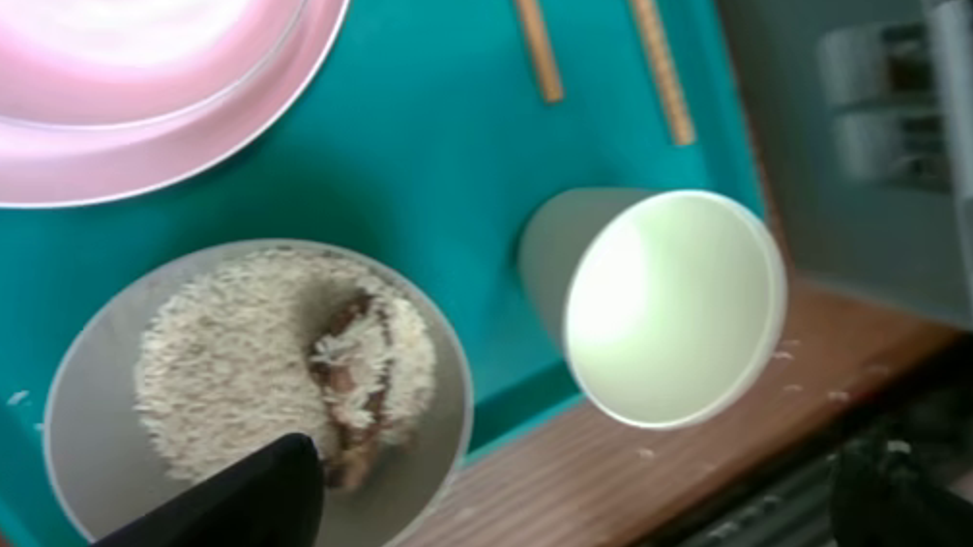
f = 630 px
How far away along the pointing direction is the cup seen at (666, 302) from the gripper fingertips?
Close to 14.7cm.
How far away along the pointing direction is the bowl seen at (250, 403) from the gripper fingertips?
Close to 10.3cm.
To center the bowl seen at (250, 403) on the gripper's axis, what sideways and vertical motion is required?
It's 11.6cm left and 7.5cm down in the gripper's frame.
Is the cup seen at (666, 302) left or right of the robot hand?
I'd say right.
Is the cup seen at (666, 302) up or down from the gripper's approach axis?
In the gripper's frame, the vertical direction toward the cup seen at (666, 302) is down.
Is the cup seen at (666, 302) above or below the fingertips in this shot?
In the shot, the cup seen at (666, 302) is above the fingertips.
